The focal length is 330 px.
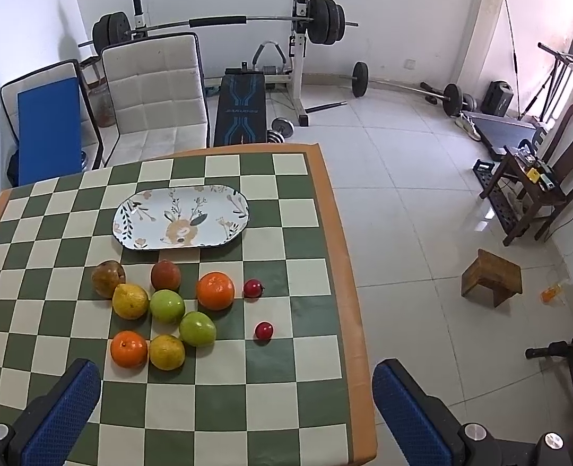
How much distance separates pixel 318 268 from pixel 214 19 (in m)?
1.723

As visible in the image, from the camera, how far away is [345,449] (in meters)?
0.415

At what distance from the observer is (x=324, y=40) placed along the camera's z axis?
1731 millimetres

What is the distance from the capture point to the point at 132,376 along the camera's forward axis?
447mm

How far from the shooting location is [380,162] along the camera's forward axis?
1908 millimetres

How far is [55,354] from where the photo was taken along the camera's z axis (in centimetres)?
44.3

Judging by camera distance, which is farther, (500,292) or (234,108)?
(234,108)

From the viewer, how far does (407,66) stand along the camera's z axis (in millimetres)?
2355

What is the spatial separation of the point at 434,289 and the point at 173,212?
4.124 feet

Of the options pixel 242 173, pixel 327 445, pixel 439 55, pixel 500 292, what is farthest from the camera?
pixel 439 55

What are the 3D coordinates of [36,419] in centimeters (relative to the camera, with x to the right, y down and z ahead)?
(-7.0, 5.3, 6.2)

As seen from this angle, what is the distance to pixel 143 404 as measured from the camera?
0.422 meters

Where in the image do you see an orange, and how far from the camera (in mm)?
(128, 349), 437 mm

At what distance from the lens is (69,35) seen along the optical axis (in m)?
1.475

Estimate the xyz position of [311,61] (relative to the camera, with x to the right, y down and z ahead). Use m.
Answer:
(0.235, -1.321, 2.288)

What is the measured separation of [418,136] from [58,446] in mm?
2441

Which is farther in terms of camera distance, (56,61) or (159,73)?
(56,61)

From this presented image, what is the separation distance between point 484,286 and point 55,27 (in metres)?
2.778
